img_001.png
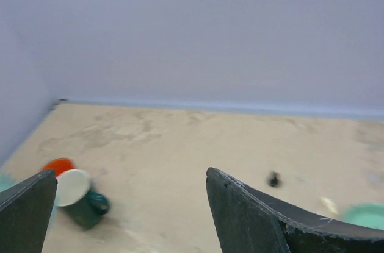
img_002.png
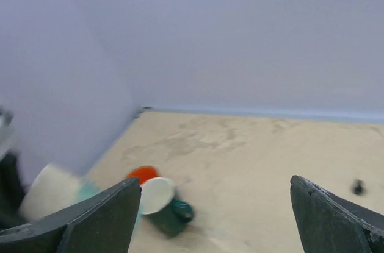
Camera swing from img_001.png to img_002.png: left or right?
left
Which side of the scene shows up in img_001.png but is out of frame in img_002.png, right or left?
right
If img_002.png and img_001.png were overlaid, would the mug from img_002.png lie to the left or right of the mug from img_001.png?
right
